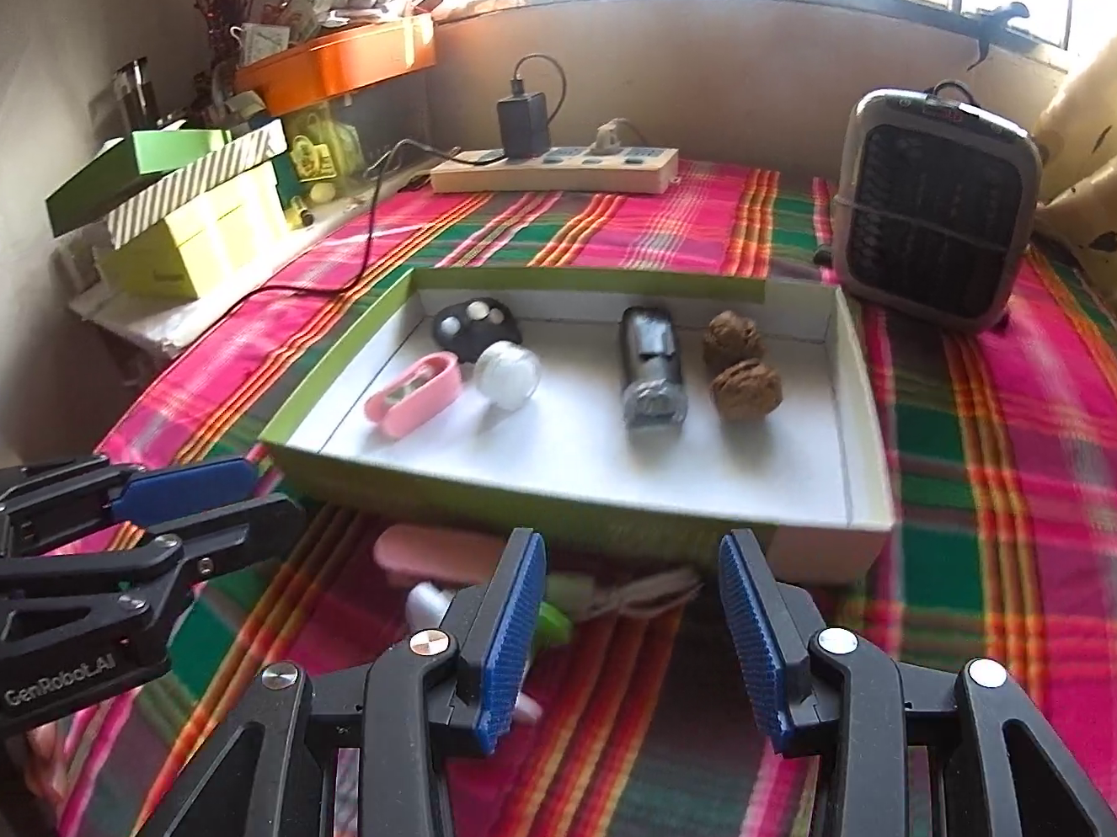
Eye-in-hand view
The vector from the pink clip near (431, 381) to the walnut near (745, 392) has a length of 139 millimetres.
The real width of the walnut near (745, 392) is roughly 29 millimetres.
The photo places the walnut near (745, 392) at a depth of 209 millimetres.
